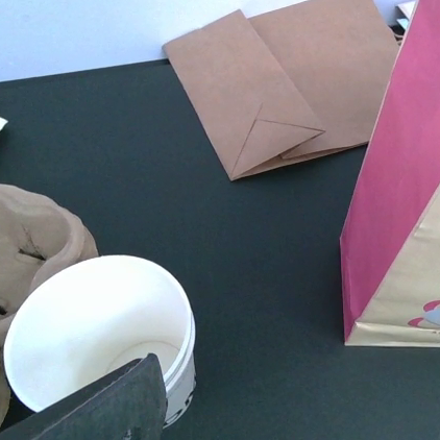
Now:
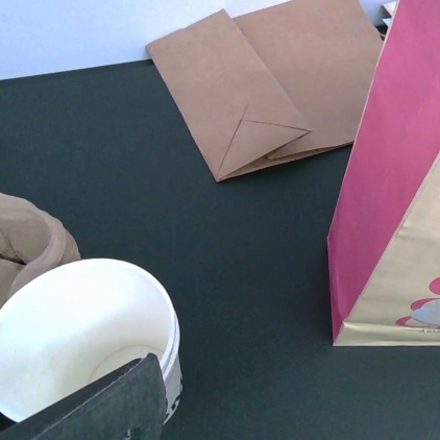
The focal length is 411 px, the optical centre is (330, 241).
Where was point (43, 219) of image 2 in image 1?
[63, 216]
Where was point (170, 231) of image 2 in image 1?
[185, 229]
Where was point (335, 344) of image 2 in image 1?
[346, 344]
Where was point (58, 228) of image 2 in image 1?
[78, 225]
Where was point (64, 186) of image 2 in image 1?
[82, 183]
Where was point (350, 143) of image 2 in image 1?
[364, 143]
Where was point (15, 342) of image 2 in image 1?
[36, 335]
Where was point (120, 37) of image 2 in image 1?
[138, 37]
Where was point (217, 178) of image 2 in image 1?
[231, 177]
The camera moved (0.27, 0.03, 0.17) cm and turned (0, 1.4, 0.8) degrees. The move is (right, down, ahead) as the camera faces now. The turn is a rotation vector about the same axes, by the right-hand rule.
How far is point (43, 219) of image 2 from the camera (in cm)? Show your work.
In image 1: (63, 216)
Lens distortion: small
Corrected for the turn = (63, 216) rotated by (0, -1.4, -0.8) degrees = (48, 219)
Parallax in x = 48 - 43 = 5 px, too small to triangulate
Depth by eye ≈ 28.1 cm
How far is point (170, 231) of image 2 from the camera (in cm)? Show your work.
In image 1: (185, 229)
Lens distortion: small
Corrected for the turn = (185, 229) rotated by (0, -1.4, -0.8) degrees = (173, 231)
Parallax in x = 173 - 170 = 3 px, too small to triangulate
Depth by eye ≈ 38.9 cm
